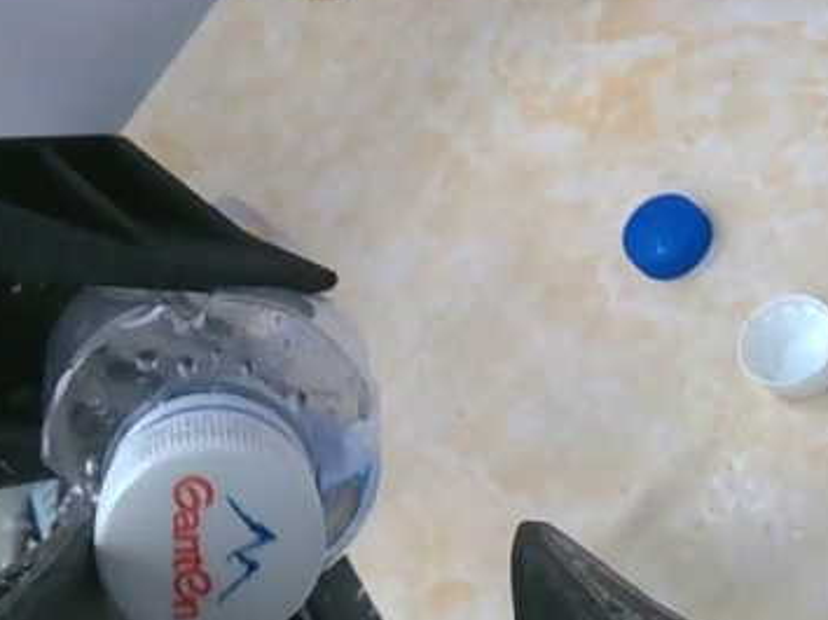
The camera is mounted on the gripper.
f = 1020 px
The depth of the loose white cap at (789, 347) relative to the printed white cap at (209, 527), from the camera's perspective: farther.
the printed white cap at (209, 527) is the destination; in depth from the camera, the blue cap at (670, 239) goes closer
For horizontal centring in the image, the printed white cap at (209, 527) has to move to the right.
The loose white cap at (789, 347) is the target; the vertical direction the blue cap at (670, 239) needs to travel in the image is down.
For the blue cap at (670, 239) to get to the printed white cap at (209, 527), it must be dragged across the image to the left.
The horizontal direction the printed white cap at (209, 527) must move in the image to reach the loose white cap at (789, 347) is right.
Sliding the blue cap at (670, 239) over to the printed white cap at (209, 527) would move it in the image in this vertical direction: down.
